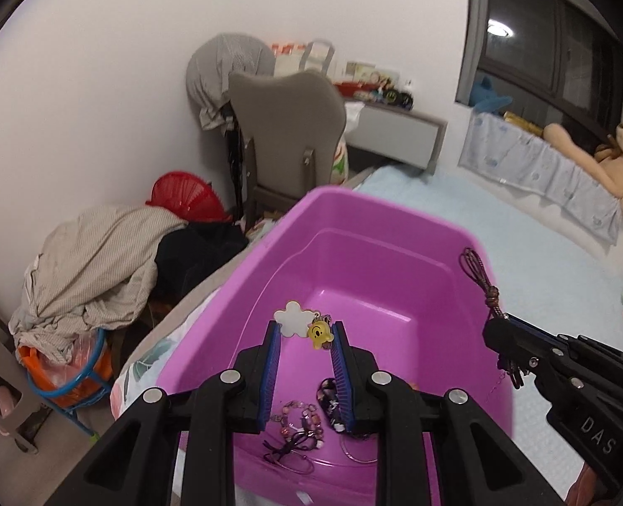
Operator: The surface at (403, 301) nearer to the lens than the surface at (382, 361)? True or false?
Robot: false
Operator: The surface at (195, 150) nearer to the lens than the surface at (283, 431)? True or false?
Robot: false
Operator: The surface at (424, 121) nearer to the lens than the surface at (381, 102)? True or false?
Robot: true
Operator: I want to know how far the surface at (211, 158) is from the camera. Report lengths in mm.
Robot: about 1198 millimeters
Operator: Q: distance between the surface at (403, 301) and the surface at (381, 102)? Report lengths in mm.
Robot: about 883 millimeters
